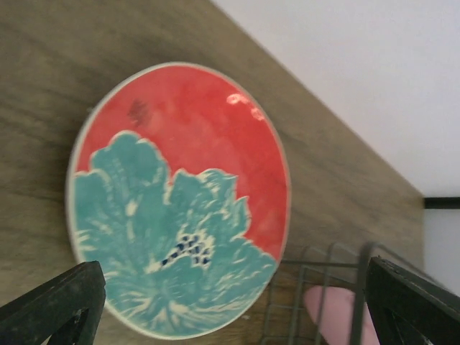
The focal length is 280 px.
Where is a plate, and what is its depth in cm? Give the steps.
Pixel: (177, 193)
Endpoints: (112, 90), (247, 309)
Apparent size = sqrt((247 - 112)^2 + (309 - 90)^2) = 257 px
Real size ≈ 20.7 cm
Depth = focal length * real size / apparent size = 280 * 20.7 / 257 = 22.6 cm
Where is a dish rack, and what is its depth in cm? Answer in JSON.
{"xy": [288, 330], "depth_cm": 33.2}
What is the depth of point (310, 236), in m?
0.382
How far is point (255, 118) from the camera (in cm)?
27.9
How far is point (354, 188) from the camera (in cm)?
49.3
